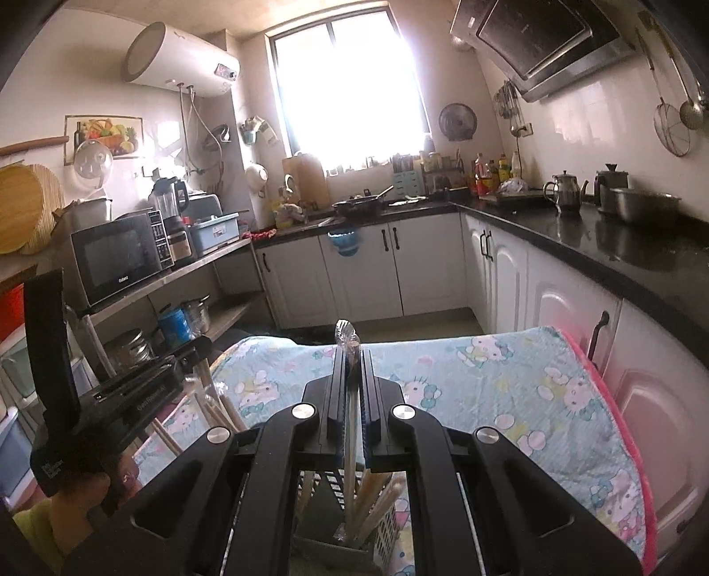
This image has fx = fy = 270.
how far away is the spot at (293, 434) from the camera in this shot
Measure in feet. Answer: 0.2 feet
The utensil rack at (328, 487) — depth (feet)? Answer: 0.6 feet
